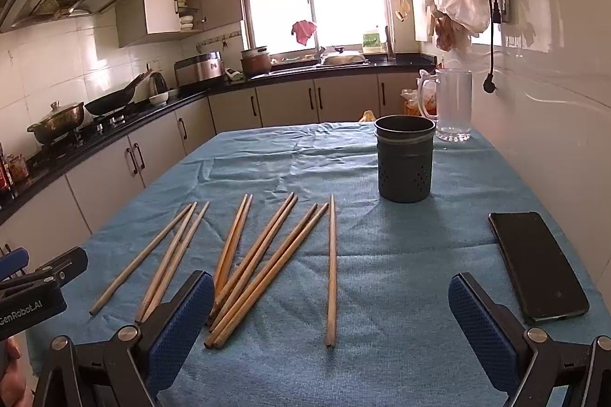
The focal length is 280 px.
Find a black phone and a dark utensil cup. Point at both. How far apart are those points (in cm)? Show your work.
Black phone: at (548, 287), depth ≈ 19.5 cm
Dark utensil cup: at (404, 138), depth ≈ 32.3 cm
Offset across the image ≈ 19.1 cm
Depth offset = 32.3 − 19.5 = 12.8 cm
Distance = √(offset across the image² + depth offset²) = √(19.1² + 12.8²) = 23.0 cm
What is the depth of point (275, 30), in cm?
198.2
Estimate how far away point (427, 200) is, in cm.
36.9
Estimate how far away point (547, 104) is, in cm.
43.1
